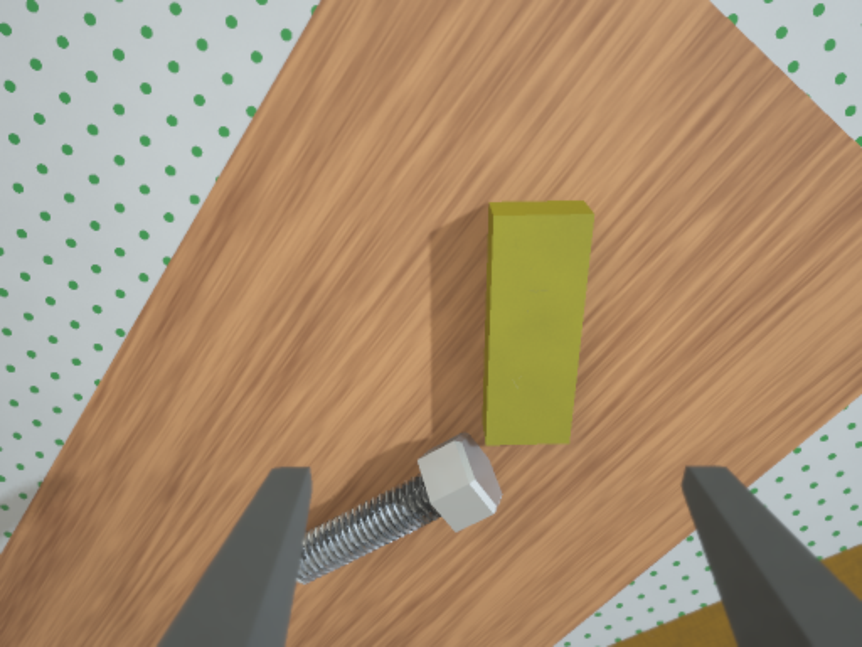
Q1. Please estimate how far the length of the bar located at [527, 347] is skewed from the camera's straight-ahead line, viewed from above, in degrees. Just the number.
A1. 1

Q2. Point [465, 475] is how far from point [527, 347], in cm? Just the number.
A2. 5.3

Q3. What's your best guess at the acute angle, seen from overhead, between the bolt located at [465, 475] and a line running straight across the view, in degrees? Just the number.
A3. 33

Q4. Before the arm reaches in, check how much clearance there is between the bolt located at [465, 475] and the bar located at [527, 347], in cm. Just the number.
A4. 0.7

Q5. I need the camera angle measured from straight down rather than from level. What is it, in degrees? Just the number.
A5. 28

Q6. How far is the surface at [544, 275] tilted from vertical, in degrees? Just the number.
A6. 90

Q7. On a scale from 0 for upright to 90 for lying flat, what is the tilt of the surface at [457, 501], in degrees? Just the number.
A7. 89

